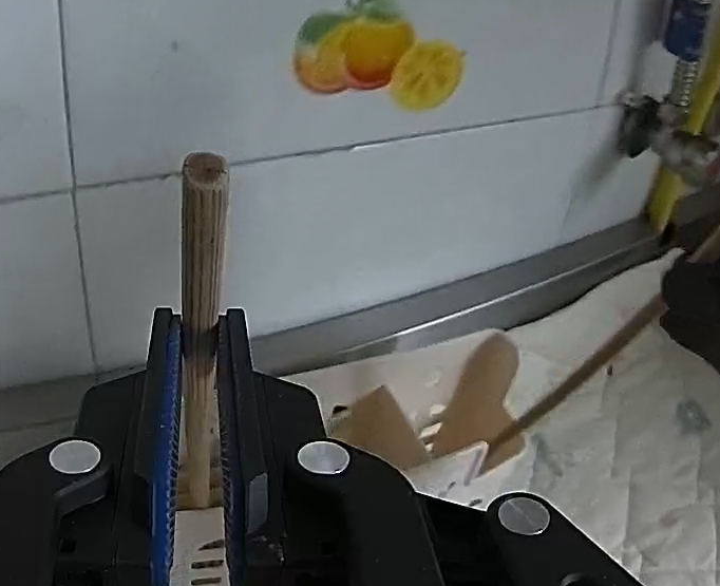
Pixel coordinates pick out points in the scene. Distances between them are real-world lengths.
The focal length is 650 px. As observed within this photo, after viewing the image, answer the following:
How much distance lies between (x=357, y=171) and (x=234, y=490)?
0.261 metres

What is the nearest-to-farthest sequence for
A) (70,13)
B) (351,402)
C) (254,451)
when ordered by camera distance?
1. (254,451)
2. (70,13)
3. (351,402)

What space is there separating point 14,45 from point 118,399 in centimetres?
17.5

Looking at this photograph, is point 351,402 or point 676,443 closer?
point 351,402

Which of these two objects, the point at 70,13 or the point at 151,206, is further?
the point at 151,206

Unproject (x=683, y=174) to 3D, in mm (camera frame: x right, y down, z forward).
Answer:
(229, -69, 410)

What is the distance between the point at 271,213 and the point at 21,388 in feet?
0.510

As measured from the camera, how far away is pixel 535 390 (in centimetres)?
49.0

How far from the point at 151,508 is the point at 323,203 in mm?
262

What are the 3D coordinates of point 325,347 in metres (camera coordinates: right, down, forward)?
(-0.019, 0.031, 0.368)

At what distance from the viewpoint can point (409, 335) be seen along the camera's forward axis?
39.5 cm

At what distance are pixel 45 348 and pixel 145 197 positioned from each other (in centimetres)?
9.4

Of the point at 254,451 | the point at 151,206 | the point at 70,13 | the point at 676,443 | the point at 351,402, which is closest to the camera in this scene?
the point at 254,451

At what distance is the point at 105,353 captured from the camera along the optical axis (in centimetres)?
31.3

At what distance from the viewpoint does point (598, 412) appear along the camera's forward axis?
0.499m

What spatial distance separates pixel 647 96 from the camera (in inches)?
17.03

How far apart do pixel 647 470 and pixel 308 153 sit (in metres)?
0.358

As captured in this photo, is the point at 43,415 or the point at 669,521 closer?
the point at 43,415

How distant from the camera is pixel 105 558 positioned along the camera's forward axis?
6.8cm

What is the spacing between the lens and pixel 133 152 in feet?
0.836

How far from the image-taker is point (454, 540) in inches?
3.22

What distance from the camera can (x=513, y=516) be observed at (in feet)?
0.254

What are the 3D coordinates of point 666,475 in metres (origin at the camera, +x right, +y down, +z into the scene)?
(0.241, 0.147, 0.451)
